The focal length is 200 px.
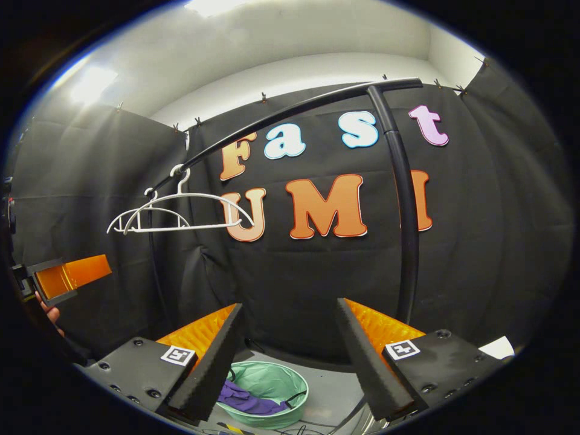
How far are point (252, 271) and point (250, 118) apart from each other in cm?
115.5

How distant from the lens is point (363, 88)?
0.180 metres

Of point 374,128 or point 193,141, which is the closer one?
point 374,128

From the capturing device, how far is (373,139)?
82.6 cm

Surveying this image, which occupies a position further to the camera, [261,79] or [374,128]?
[261,79]

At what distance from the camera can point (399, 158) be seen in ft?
0.541

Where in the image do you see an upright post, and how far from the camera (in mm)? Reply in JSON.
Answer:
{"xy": [401, 199], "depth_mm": 167}

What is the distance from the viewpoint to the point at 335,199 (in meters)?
0.908

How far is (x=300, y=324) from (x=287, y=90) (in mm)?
1683

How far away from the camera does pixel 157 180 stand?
1.077 meters

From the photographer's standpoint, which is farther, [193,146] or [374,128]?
[193,146]

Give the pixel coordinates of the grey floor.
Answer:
(334,393)

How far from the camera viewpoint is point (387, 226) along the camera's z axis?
0.804 meters

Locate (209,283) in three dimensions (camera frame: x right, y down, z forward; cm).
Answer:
(-61.0, 57.2, 131.3)

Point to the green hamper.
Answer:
[283,386]

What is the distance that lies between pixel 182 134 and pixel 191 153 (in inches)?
9.33

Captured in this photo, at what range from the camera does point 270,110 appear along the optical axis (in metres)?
1.092

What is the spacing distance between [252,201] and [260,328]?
96.7 centimetres

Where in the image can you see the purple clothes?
(243, 401)

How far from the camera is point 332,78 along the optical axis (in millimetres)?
1102

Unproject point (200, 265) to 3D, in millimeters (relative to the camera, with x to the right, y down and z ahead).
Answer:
(-662, 404, 1295)
